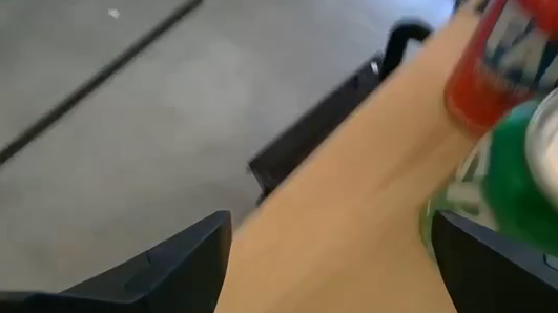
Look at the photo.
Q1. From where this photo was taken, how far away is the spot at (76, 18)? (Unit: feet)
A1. 6

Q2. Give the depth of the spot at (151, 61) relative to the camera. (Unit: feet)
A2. 5

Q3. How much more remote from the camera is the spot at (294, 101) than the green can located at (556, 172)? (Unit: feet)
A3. 4

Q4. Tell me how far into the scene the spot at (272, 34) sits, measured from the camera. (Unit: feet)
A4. 5

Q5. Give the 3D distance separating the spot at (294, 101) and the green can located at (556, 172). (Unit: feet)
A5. 4

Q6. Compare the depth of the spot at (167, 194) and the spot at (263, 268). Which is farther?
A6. spot at (167, 194)

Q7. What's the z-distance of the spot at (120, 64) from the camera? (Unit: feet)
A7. 5

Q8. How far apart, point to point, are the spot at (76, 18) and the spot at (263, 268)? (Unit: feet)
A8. 6

